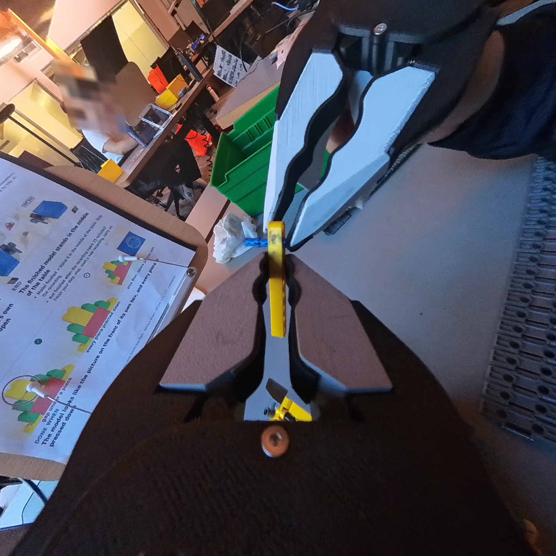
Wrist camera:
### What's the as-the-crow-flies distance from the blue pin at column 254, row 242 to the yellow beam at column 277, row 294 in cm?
The distance is about 3.3 centimetres.

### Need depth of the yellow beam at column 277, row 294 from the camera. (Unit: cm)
Roughly 13.5 centimetres from the viewpoint.

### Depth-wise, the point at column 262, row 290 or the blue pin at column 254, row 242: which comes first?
Closer: the point at column 262, row 290

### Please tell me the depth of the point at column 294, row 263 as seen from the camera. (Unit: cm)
11.9 centimetres or so.

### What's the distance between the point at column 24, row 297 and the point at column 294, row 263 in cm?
Just about 33.4 centimetres.

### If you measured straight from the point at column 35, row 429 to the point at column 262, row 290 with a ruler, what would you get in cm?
About 32.5 centimetres, straight-line.

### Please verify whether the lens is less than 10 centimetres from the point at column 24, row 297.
no

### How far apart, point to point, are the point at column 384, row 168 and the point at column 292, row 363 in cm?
roughly 10.1 centimetres

